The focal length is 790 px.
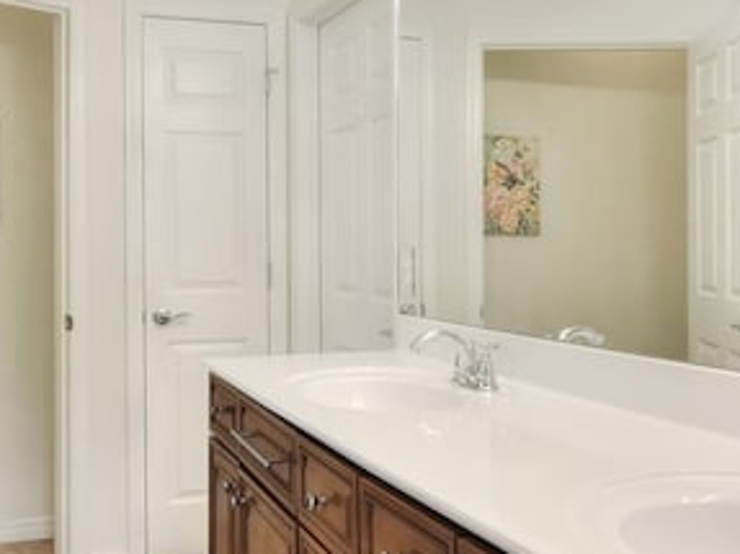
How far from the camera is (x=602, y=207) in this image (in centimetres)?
165

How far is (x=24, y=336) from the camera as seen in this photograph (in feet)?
10.5

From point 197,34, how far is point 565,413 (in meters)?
2.10

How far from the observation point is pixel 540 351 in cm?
178

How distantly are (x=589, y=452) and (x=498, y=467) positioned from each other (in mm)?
190

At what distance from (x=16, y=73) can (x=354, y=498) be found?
2635mm

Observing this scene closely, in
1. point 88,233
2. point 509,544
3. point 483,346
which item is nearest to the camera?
point 509,544

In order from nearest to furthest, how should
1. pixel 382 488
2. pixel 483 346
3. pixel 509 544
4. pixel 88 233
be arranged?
pixel 509 544 → pixel 382 488 → pixel 483 346 → pixel 88 233

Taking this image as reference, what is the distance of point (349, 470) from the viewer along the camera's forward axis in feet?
4.29

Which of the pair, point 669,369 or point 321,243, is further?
point 321,243

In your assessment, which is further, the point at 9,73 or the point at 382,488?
the point at 9,73

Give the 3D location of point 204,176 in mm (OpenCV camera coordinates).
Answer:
(-640, -387, 2986)

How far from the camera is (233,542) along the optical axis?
1896mm

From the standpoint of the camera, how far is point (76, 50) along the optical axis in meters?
2.72

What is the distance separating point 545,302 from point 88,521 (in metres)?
1.95

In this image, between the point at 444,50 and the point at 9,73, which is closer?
the point at 444,50

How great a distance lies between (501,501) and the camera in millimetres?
1006

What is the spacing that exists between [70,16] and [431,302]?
165cm

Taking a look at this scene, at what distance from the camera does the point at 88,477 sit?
2.83 m

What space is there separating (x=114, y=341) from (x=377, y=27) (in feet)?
4.77

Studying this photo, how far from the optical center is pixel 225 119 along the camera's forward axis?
9.88 feet

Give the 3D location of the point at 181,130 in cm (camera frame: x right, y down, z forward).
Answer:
(-72, -56, 294)

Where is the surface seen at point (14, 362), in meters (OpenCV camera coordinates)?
(-1.50, 0.36, 3.21)
